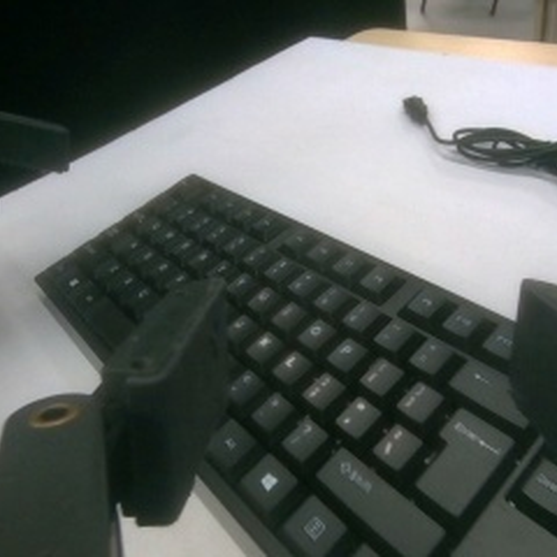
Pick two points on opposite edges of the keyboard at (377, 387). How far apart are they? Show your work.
Actual span: about 12.4 cm
Edges: (233, 512), (474, 305)
Span in pixels = sqrt((474 - 233)^2 + (512 - 305)^2) = 318 px
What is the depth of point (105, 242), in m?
0.322
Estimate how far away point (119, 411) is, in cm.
7.1
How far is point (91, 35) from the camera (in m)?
0.497
